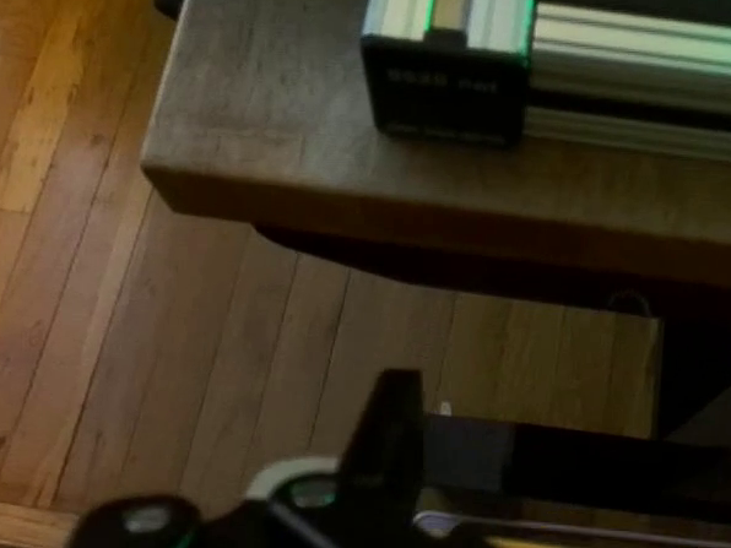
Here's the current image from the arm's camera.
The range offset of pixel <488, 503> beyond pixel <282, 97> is 618 millimetres.
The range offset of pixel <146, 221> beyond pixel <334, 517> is 1010 millimetres.
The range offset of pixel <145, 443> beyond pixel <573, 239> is 794 millimetres.
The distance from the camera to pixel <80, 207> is 1136 millimetres.
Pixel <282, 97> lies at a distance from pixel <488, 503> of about 689 millimetres.
